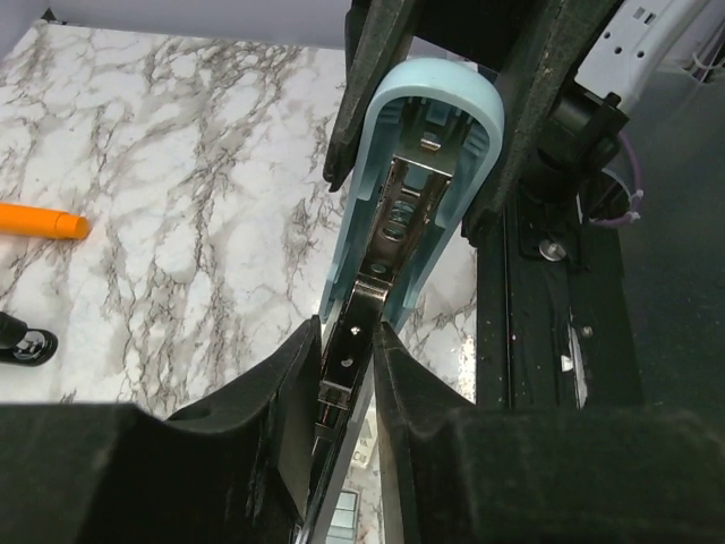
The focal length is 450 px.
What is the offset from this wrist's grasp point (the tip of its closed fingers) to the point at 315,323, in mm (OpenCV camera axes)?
(-10, -4, -7)

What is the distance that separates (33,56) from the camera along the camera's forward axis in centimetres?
66.1

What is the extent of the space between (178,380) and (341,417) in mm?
319

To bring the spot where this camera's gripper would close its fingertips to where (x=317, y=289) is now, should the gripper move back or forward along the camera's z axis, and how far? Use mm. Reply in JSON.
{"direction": "forward", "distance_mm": 323}

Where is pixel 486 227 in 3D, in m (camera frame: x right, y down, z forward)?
(0.027, -0.011, 0.100)

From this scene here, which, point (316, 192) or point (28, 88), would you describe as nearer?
point (316, 192)

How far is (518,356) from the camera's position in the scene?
1.437ft

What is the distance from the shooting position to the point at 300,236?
50.6 centimetres

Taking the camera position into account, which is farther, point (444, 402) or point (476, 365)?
point (476, 365)

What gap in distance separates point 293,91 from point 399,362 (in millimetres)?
606

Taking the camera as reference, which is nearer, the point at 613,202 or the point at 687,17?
the point at 687,17

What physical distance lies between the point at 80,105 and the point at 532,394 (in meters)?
0.68

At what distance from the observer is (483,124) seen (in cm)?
8.8

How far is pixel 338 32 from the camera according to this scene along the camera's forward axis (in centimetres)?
69.1

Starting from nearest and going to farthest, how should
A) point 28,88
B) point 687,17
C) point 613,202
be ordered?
point 687,17 < point 613,202 < point 28,88

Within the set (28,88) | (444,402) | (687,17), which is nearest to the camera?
(444,402)

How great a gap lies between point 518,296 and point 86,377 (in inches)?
17.28

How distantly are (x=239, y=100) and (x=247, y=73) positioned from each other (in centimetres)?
6.0

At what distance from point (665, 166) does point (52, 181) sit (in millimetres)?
769

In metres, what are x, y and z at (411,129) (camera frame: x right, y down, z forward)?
(0.010, -0.033, 0.098)

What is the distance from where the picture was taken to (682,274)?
48.2cm

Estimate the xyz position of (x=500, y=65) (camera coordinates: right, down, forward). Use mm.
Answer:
(46, -72, 149)

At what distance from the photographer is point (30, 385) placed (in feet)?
1.36

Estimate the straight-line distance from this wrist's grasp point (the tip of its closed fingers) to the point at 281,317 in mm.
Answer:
317

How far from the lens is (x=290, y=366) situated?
10.2cm

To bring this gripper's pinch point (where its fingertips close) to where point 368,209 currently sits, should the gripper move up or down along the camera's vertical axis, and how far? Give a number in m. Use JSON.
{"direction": "up", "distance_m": 0.037}

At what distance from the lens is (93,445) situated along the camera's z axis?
0.03 meters
